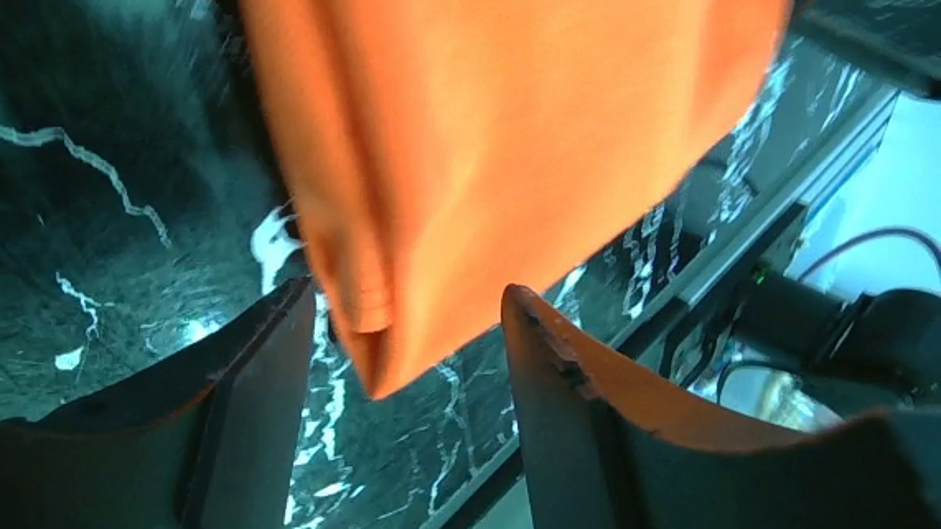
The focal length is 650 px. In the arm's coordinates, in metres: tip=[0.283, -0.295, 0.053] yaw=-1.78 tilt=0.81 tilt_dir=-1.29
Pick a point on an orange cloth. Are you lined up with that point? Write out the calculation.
Orange cloth: pixel (514, 15)
Spot straight below the gripper: (358, 262)
Error right in the image ≈ 0.049 m
Error up in the image ≈ 0.054 m
Image right, in the arm's axes = (cos(yaw), sin(yaw)) = (cos(-1.78), sin(-1.78)) = (-0.208, -0.978)
Image up, in the arm's axes = (-sin(yaw), cos(yaw)) = (0.978, -0.208)
Move = error right * image right + error up * image up = 0.049 * (-0.208, -0.978) + 0.054 * (0.978, -0.208) = (0.043, -0.059) m
Goal = tip + move = (0.283, -0.295) + (0.043, -0.059) = (0.326, -0.354) m
Distance to move = sqrt(0.043^2 + (-0.059)^2) = 0.073 m
Lined up (within 0.02 m)? 0.073 >= 0.02, so no
